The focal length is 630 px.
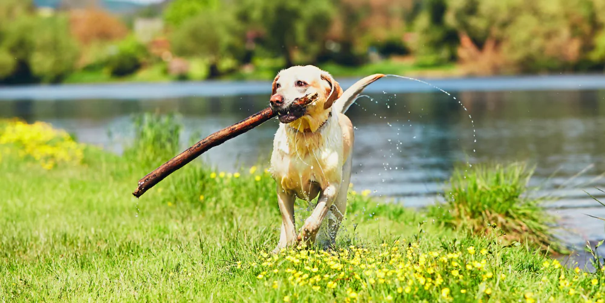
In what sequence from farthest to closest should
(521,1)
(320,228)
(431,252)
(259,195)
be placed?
1. (521,1)
2. (259,195)
3. (320,228)
4. (431,252)

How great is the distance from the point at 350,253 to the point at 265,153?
1387cm

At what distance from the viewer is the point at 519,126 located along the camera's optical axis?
25.5 m

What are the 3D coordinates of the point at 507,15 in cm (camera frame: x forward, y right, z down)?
(6856, 2226, -1477)

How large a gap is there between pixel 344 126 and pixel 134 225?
322cm

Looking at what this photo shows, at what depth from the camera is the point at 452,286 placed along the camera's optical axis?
4477 mm

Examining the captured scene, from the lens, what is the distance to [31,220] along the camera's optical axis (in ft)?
26.5

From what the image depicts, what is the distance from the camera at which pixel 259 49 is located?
7994 cm

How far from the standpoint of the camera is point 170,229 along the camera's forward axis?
7523 mm

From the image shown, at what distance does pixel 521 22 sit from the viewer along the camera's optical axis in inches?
2643

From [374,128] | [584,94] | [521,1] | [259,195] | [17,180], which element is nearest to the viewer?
[259,195]

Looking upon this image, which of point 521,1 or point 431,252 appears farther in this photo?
point 521,1

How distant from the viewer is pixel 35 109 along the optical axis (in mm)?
44188

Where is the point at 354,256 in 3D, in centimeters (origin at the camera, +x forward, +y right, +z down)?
(575, 47, 95)

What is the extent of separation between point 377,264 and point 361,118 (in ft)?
89.9

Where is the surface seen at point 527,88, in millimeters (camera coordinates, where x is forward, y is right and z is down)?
(55031, 19612, -5517)

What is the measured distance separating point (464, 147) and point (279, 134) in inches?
600

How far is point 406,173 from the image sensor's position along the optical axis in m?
14.8

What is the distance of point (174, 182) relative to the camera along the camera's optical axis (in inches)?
385

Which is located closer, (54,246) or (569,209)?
(54,246)

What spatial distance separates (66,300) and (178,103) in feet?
137

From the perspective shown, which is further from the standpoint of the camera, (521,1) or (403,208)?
(521,1)

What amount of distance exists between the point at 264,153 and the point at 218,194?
33.7 feet
